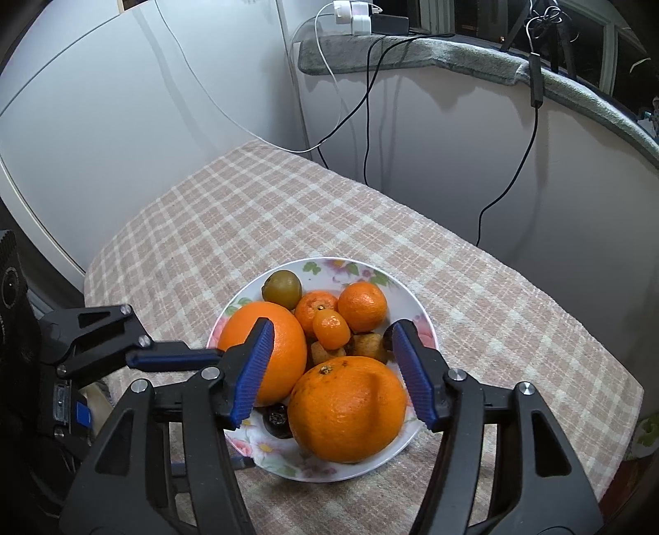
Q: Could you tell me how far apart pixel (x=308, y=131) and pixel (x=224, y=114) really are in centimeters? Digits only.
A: 22.3
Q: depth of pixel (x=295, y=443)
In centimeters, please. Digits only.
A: 14.4
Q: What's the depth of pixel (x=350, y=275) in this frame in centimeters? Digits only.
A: 21.5
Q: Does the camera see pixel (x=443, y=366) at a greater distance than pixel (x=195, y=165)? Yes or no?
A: no
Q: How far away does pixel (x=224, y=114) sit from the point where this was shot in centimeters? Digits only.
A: 42.2
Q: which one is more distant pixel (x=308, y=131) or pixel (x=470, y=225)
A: pixel (x=308, y=131)
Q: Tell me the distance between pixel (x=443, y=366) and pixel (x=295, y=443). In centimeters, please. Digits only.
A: 13.0
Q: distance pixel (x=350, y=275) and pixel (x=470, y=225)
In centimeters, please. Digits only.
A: 30.7
